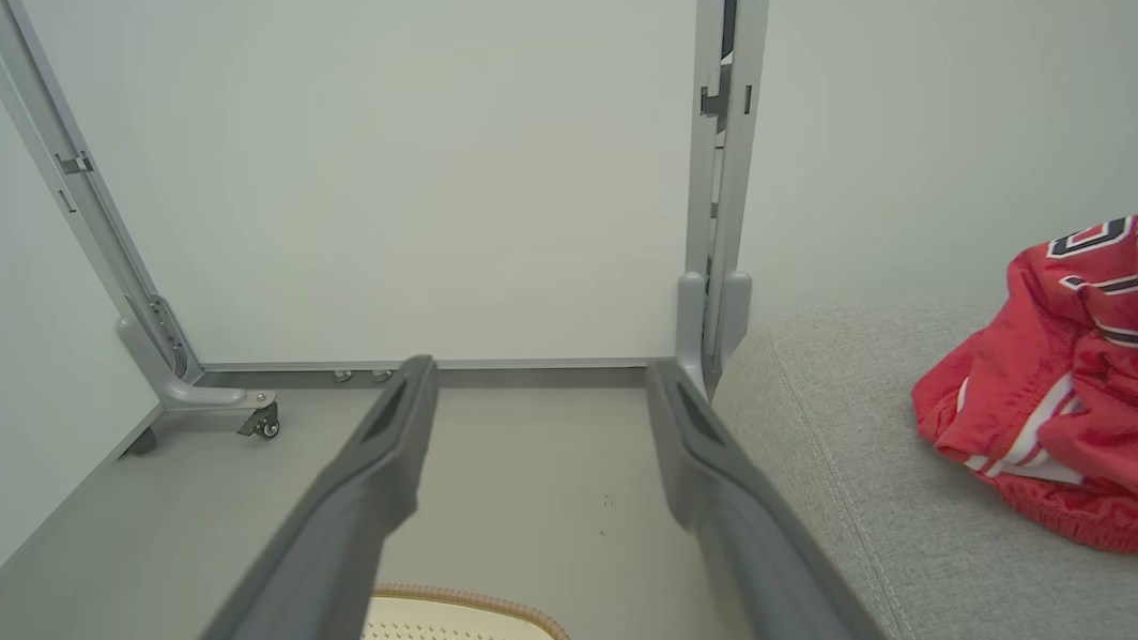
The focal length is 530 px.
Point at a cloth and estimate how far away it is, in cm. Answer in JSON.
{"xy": [1061, 401], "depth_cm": 24.9}
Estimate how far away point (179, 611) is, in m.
0.685
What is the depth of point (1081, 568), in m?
0.237
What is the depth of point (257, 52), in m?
0.728
